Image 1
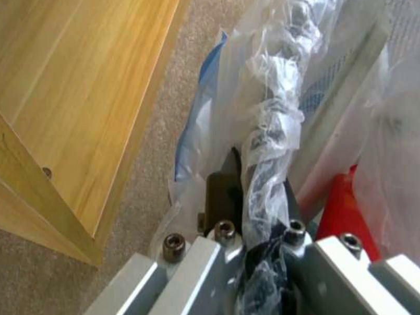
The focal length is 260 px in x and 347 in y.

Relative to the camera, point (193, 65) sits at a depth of 52.7 cm.
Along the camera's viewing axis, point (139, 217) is 40.1 cm out.
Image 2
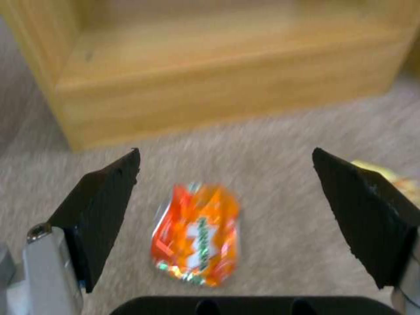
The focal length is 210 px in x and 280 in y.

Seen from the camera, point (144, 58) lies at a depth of 35.5 cm.
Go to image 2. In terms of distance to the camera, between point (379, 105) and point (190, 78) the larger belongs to point (379, 105).
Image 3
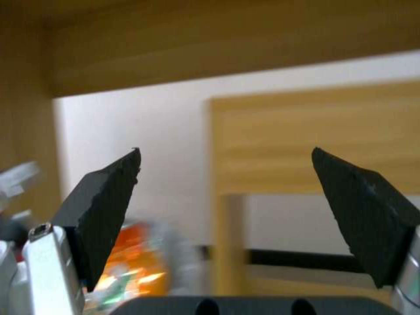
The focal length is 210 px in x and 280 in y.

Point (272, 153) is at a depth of 25.4 cm.
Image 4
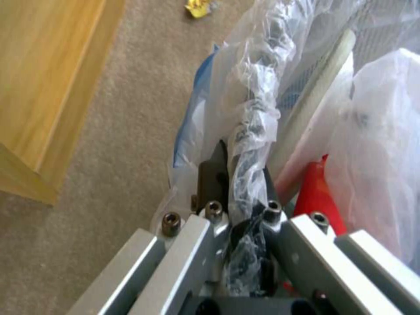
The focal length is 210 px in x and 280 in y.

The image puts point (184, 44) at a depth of 55.0 cm.
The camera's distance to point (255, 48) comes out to 11.3 cm.
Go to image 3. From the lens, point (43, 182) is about 70.4 cm away.
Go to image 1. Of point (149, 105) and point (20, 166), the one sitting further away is point (149, 105).
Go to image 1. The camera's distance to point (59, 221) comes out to 18.9 cm.
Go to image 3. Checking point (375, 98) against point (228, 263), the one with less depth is point (375, 98).
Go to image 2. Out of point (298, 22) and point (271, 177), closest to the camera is point (271, 177).
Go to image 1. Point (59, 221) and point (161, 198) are 23.4 cm apart.
